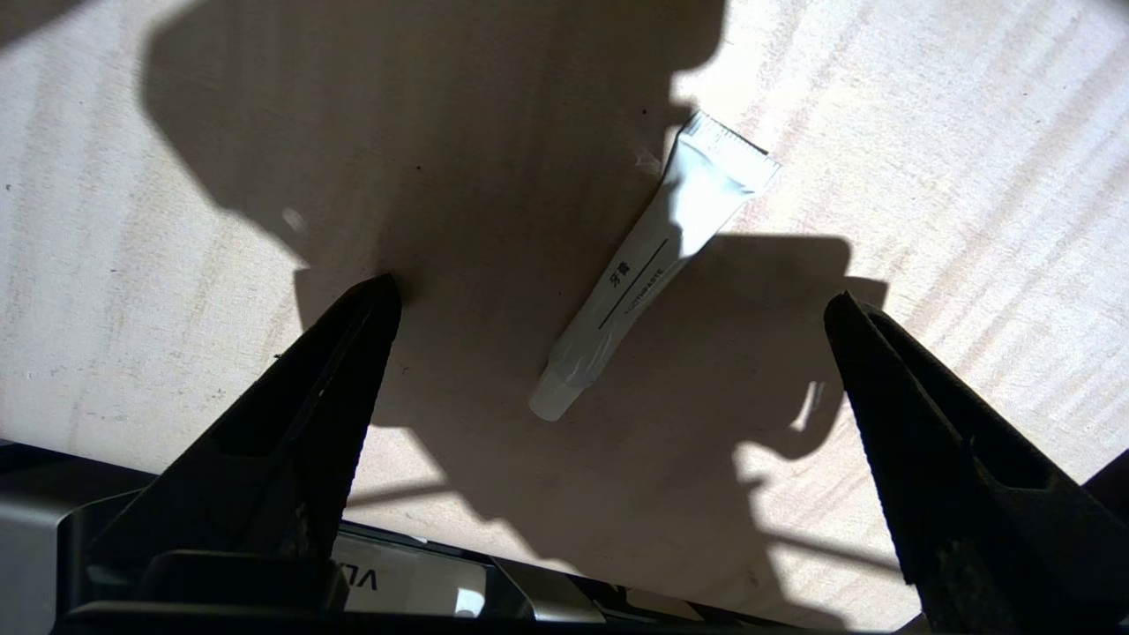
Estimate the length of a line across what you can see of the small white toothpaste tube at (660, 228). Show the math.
True size: about 5.9 cm
Edge pixels: (549, 353), (742, 137)
Apparent size = sqrt((742 - 549)^2 + (353 - 137)^2) = 290 px
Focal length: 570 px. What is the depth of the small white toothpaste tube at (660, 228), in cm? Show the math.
Depth = focal length * true size / apparent size = 570 * 5.9 / 290 = 11.6 cm
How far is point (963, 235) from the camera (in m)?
0.12
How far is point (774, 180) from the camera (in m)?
0.11
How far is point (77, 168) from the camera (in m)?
0.11
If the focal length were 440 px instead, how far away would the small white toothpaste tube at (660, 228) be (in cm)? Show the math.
Depth = focal length * true size / apparent size = 440 * 5.9 / 290 = 9.0 cm
